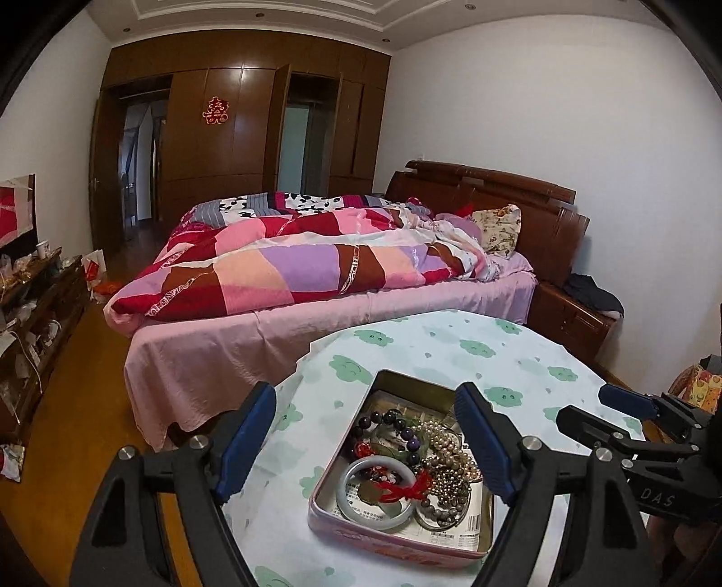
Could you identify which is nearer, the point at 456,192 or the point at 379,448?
the point at 379,448

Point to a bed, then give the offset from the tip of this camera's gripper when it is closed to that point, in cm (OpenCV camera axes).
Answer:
(315, 270), offset (-15.4, -16.4, 73.9)

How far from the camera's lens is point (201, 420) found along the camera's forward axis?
722 mm

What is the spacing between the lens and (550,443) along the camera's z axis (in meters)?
0.286

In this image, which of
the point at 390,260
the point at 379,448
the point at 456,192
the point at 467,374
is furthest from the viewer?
the point at 456,192

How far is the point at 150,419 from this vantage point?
24.38 inches

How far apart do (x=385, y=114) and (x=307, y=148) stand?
3.937 feet

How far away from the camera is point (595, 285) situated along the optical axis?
4.296ft

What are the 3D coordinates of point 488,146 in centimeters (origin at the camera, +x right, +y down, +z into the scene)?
(104.3, -138.7, 186.9)

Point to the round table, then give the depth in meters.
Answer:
(496, 356), 0.458 meters

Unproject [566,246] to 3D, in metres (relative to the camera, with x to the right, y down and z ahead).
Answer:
(1.222, -0.392, 1.314)

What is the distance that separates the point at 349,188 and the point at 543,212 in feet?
8.080

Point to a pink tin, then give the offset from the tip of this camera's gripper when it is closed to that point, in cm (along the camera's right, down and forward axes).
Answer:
[384, 537], offset (1.4, 12.4, 1.7)

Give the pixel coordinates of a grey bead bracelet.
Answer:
[445,513]

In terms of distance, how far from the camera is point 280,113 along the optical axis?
227.1cm

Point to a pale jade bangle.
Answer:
(356, 501)

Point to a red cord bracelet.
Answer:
[401, 492]

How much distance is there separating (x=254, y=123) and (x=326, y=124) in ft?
2.936

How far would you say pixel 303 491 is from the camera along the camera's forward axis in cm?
21.7

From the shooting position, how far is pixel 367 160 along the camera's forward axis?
126.78 inches

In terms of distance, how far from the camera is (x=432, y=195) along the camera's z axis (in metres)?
2.268

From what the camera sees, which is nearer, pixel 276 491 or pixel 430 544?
pixel 430 544

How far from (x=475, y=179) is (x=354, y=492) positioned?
2.311 meters
